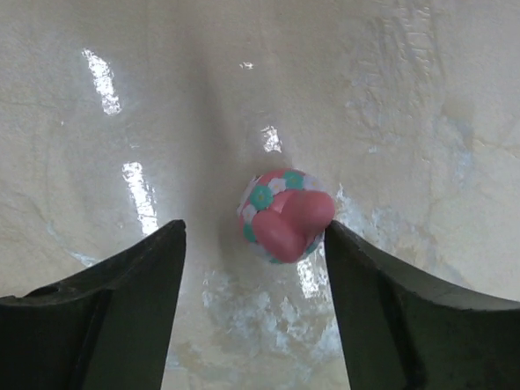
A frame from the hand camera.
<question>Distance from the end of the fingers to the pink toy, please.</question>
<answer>1.8 cm</answer>
